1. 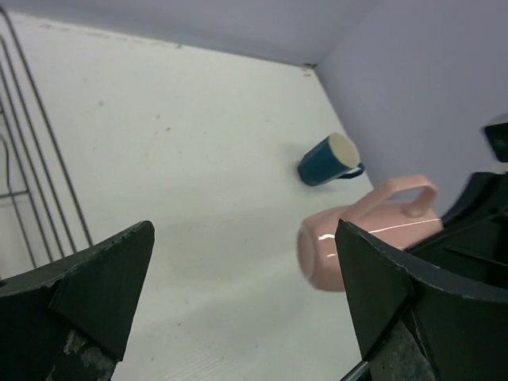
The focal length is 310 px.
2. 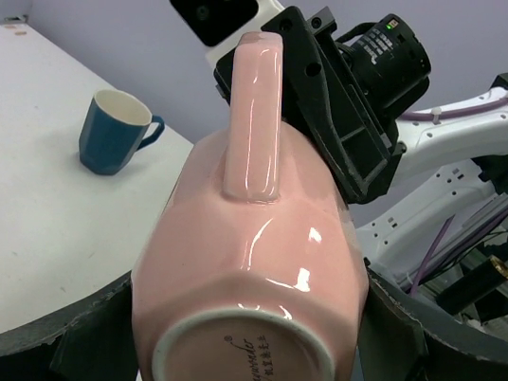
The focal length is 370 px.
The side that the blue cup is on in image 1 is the right.
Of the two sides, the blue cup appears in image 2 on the left.
